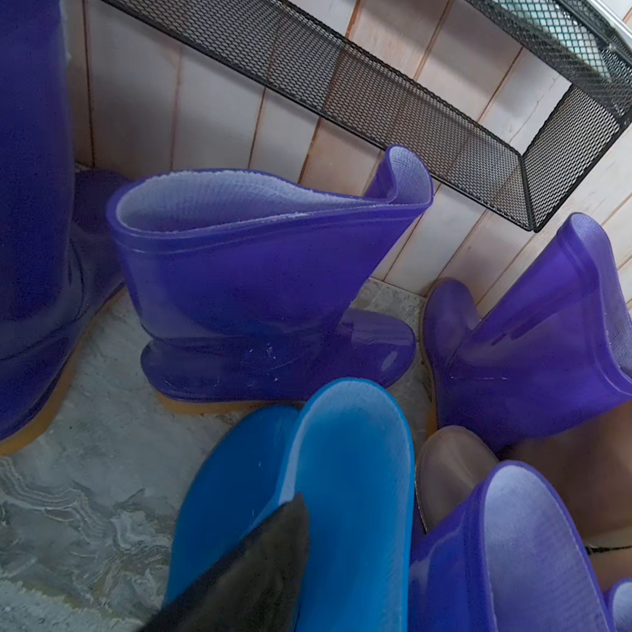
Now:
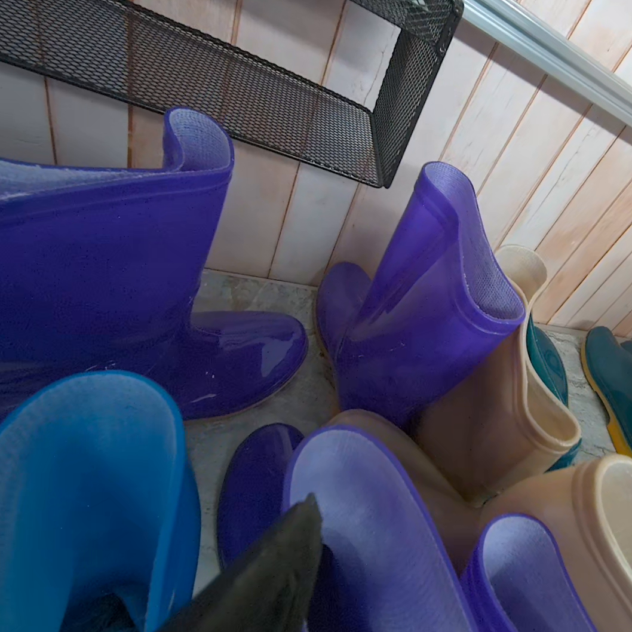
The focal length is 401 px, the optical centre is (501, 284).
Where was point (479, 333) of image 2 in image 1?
[612, 389]
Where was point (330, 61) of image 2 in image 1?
[490, 103]
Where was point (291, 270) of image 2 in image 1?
[405, 278]
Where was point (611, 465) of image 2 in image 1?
out of view
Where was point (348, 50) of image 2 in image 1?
[509, 96]
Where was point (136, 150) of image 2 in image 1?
[313, 157]
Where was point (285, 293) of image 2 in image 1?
[398, 298]
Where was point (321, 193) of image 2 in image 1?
[449, 214]
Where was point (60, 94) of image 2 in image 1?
[271, 105]
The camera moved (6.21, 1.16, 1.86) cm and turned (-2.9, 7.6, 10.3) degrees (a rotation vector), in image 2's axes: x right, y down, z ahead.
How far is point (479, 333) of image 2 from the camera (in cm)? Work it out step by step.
Match in image 1: (612, 389)
Lens distortion: small, but non-square pixels can throw off triangulation
Depth by eye ≈ 26.4 cm
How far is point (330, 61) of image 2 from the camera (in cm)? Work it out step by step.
Match in image 1: (490, 103)
Lens distortion: small, but non-square pixels can throw off triangulation
Depth by eye ≈ 37.1 cm
